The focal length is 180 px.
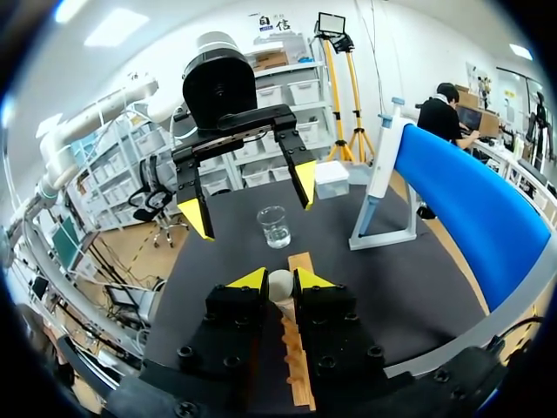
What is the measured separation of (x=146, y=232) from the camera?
211.0 cm

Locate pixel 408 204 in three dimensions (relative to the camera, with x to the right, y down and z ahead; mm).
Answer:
(252, 1, 304)

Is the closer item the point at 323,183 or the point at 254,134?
the point at 254,134

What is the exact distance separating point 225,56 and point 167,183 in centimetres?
233.2

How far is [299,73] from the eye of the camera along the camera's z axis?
174.1cm

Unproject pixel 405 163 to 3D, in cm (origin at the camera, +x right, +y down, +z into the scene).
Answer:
(15.4, -5.0, 18.8)

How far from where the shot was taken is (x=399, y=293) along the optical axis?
252 mm

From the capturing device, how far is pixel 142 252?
173.9cm

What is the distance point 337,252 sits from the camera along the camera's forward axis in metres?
0.377

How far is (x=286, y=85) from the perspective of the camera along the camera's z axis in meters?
1.802

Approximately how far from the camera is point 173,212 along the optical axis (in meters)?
2.204

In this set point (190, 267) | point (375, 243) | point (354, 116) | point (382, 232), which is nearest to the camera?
point (375, 243)

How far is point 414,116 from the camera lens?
5.230ft

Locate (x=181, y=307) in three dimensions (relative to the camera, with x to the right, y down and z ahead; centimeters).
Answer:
(-22.7, 23.5, 32.0)

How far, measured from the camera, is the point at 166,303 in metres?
0.331

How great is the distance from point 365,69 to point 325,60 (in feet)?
2.872

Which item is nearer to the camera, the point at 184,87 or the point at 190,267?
the point at 184,87

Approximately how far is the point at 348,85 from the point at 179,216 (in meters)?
2.797

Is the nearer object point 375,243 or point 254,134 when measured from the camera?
point 254,134

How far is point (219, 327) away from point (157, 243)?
90.95 inches

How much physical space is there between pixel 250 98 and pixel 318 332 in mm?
191

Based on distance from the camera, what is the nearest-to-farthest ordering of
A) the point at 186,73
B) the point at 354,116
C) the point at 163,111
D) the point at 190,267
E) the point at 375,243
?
the point at 186,73 → the point at 163,111 → the point at 375,243 → the point at 190,267 → the point at 354,116

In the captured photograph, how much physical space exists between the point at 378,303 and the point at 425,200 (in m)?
0.204
